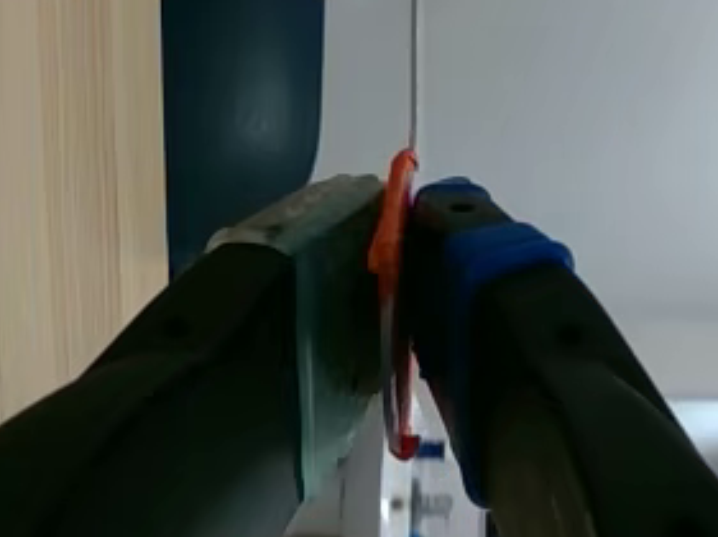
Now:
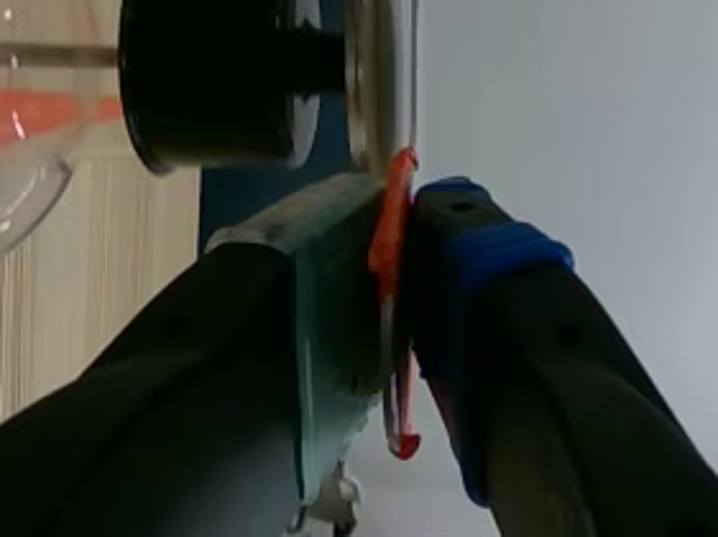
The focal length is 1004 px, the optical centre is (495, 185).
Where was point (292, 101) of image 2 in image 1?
out of view
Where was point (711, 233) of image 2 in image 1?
[695, 55]
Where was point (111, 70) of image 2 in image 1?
out of view
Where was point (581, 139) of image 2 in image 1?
out of view
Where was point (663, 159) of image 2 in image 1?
out of view
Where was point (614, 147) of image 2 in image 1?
out of view
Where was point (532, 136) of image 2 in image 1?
out of view
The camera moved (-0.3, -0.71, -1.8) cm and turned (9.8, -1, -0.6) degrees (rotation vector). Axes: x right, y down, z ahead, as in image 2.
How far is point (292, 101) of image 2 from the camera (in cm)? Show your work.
Match in image 1: out of view, so can't triangulate
Depth by eye ≈ 16.4 cm
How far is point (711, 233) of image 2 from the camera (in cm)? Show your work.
Match in image 1: (695, 55)
Lens distortion: small
With the camera's turn undone = (695, 55) rotated by (-9.8, 1, 0.6) degrees = (712, 229)
Shift in y = 229 - 233 = -4 px, too small to triangulate
Depth by eye ≈ 170.9 cm
